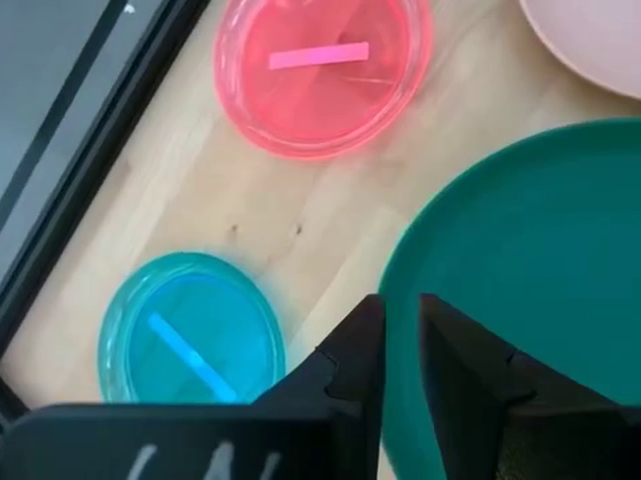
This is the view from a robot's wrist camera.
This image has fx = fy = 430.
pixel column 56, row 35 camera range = 165.7 centimeters
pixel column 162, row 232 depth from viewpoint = 35.1 centimeters
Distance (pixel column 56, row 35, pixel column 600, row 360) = 198.7 centimeters
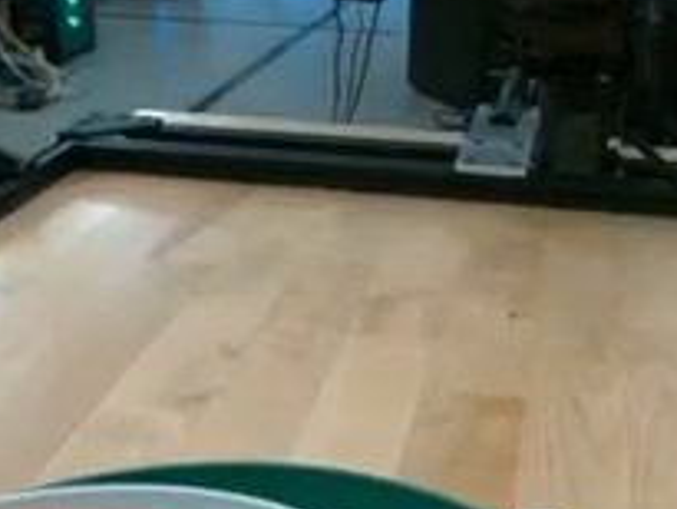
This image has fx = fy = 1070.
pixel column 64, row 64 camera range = 503.3 centimeters
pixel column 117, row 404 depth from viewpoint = 48.9 centimeters
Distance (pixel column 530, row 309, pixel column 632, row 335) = 6.0 centimeters
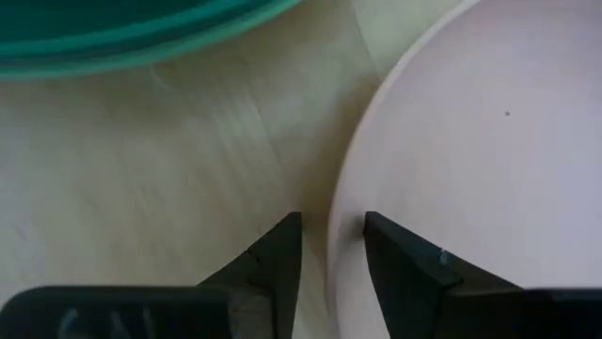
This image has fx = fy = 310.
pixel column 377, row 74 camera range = 11.3 centimeters
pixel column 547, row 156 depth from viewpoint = 12.6 centimeters
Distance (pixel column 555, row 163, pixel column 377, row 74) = 8.6 centimeters
